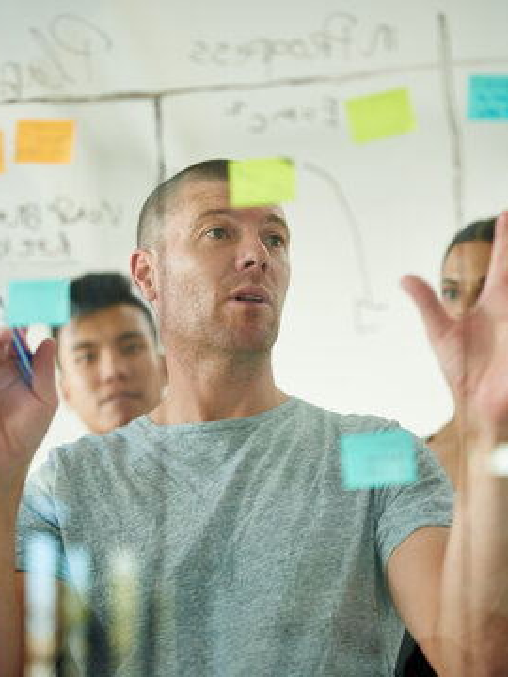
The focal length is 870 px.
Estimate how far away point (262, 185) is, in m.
1.279
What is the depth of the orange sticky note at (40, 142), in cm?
137.3
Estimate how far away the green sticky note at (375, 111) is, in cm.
129.2
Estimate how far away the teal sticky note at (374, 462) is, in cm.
119.0
